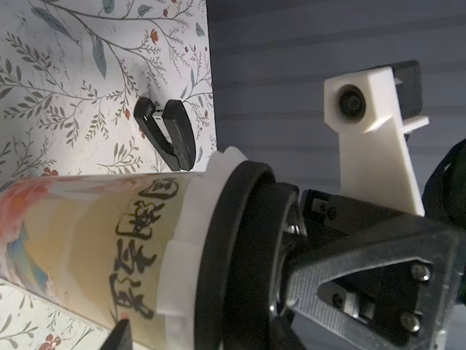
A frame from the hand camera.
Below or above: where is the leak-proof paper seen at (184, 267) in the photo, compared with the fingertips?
above

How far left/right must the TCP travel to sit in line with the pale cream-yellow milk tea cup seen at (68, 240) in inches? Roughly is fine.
2 inches left

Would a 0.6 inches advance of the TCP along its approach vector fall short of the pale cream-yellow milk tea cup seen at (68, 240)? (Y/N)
Y

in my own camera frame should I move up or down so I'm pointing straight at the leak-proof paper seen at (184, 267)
up

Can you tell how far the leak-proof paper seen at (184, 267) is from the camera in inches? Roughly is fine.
4 inches

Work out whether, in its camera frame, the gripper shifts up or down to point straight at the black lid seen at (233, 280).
up

